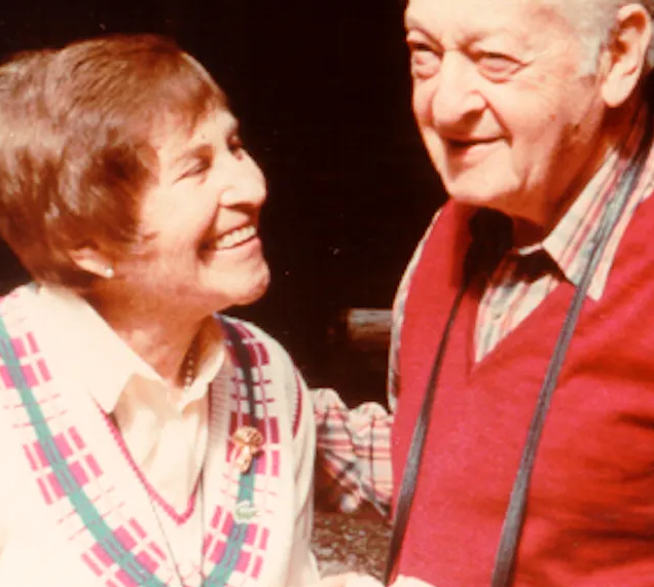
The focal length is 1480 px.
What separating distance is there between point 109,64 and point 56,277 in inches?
11.4

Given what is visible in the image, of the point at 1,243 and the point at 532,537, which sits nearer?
the point at 532,537

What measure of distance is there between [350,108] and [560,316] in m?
7.24

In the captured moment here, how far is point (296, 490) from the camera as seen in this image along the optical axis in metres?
2.09

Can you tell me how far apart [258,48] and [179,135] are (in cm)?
702

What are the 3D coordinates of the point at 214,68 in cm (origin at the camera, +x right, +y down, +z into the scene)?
(-65, -131, 880)

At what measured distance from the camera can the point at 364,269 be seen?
29.8ft

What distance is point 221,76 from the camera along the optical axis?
8834mm

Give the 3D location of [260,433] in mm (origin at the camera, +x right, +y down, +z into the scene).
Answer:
(-93, 195, 2075)

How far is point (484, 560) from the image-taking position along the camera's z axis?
73.9 inches

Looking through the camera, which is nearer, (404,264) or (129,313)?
(129,313)

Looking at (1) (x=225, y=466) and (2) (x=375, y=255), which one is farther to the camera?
(2) (x=375, y=255)

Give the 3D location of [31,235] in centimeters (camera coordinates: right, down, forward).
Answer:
(-39, -8, 199)

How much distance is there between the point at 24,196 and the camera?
1.97 metres

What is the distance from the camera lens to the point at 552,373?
71.1 inches

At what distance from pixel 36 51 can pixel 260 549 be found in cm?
74

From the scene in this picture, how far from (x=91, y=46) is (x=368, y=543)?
581 centimetres

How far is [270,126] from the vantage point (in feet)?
29.6

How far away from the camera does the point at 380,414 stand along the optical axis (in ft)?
7.80

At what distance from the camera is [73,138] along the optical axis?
191 cm

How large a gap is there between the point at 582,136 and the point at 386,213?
7.13m
